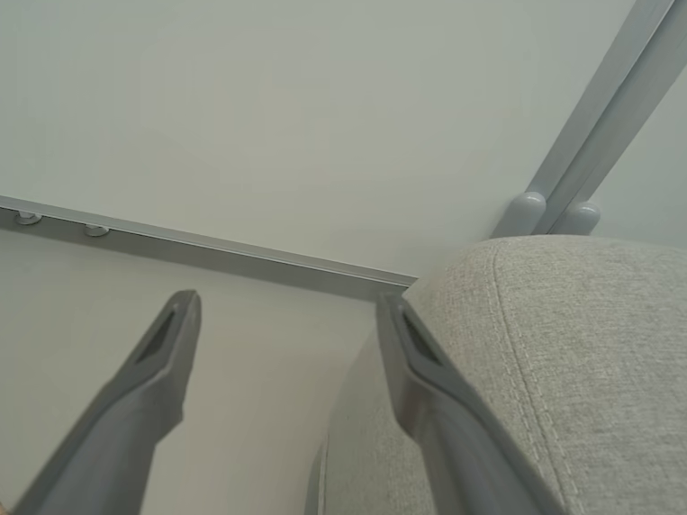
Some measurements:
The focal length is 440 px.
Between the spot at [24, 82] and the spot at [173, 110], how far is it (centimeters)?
17.1 centimeters
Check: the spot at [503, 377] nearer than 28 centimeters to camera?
yep
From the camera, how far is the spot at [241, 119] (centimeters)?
47.8 centimeters
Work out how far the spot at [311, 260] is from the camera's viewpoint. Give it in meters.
0.605 meters
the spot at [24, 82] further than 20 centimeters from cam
yep
